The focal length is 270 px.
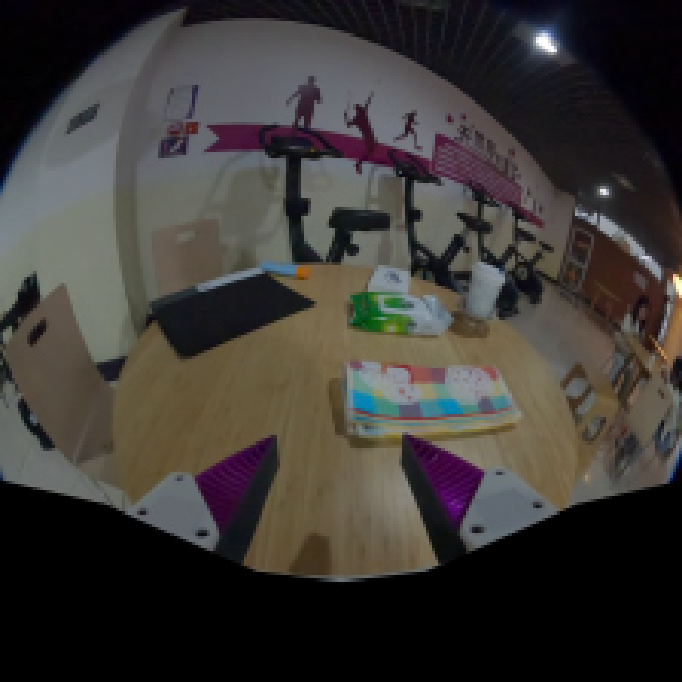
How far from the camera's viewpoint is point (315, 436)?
31.2cm

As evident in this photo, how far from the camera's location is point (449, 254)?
1.945 meters

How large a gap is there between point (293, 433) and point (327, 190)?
84.87 inches

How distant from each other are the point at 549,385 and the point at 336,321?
0.502 meters

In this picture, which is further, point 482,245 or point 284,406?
point 482,245

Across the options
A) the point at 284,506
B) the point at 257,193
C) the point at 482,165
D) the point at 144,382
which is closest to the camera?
the point at 284,506

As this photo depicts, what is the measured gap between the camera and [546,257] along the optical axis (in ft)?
16.690

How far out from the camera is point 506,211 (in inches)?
135.25

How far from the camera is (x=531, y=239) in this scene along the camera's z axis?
2378 millimetres

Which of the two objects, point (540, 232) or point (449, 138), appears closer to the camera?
point (449, 138)

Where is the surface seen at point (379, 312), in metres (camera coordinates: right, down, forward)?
(0.077, -0.057, 0.536)

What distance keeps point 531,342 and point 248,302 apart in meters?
3.014

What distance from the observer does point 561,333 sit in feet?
9.160

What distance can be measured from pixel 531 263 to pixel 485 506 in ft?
15.744

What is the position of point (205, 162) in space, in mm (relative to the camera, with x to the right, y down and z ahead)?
(-941, -1227, 1348)

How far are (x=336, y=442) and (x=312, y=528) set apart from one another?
11.5 centimetres

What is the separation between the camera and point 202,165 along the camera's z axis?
135.1 centimetres

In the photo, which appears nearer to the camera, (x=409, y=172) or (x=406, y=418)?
(x=406, y=418)

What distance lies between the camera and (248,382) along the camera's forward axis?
0.377 meters

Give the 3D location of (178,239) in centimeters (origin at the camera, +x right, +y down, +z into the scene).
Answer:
(-80.3, -49.7, 106.0)

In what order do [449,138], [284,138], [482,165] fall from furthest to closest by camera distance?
[482,165], [449,138], [284,138]

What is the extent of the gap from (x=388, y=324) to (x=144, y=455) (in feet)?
1.579

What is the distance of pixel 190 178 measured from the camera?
1.355m
